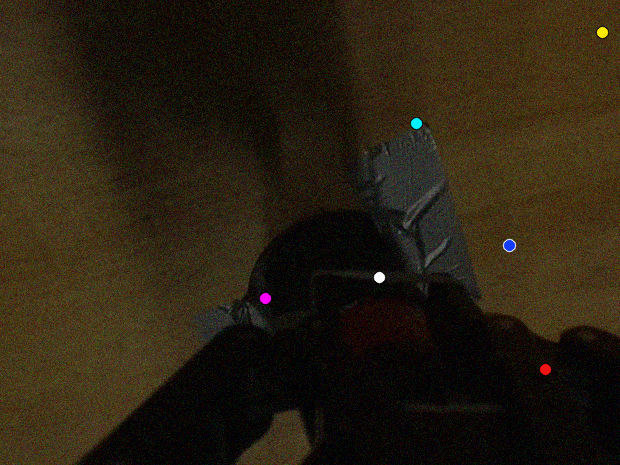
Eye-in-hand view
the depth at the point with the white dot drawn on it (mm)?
That's 222 millimeters.

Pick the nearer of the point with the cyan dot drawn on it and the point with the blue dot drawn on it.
It looks like the point with the cyan dot drawn on it is nearer.

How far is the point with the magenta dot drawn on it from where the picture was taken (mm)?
About 269 millimeters from the camera.

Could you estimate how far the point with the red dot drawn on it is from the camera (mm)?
Roughly 100 millimeters from the viewpoint.

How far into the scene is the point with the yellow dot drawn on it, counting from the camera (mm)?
Estimated at 249 millimeters.

